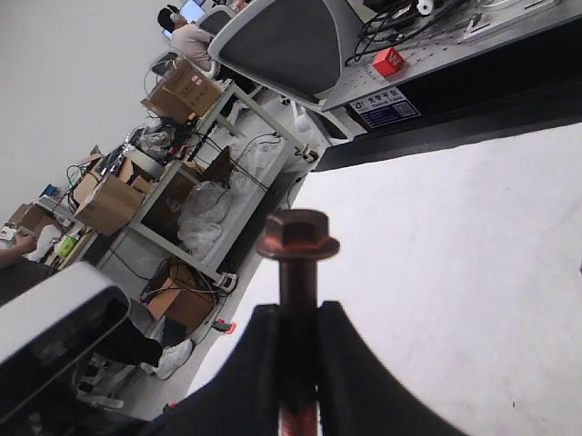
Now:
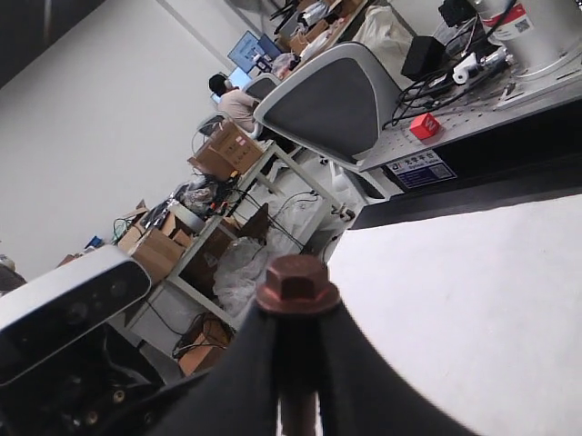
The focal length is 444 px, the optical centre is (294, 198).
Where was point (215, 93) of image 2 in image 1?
[165, 28]
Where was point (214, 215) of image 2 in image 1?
[173, 160]
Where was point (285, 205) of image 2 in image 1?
[248, 148]
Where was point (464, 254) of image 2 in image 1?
[428, 194]
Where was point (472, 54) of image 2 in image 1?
out of view
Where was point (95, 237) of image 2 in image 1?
[50, 185]
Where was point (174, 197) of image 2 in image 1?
[129, 142]
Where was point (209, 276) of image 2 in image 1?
[173, 222]
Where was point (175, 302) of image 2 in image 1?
[139, 250]
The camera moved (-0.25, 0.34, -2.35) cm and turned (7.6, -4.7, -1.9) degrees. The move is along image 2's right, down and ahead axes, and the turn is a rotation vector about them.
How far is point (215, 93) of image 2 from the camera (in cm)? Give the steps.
In image 1: (165, 28)
Lens distortion: small
With the camera's turn undone = (165, 28) rotated by (-7.6, 4.7, 1.9) degrees = (212, 92)
Disparity in x = 212 - 215 = -3 px, too small to triangulate
Depth by eye ≈ 372.1 cm
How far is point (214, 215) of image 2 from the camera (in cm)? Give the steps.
In image 1: (173, 160)
Lens distortion: small
With the camera's turn undone = (173, 160) rotated by (-7.6, 4.7, 1.9) degrees = (212, 216)
Disparity in x = 212 - 214 = -2 px, too small to triangulate
Depth by eye ≈ 208.8 cm
